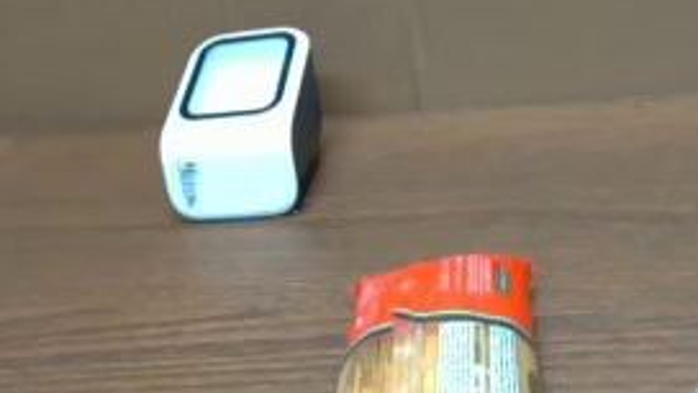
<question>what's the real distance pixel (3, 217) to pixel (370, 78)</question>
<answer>29.6cm.</answer>
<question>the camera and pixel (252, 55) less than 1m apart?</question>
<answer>Yes.</answer>
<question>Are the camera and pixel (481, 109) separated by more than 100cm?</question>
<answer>No.</answer>
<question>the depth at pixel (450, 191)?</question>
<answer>52.8cm.</answer>
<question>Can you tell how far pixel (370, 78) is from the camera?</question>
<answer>65.6cm.</answer>
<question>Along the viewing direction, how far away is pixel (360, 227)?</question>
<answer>50.9cm.</answer>
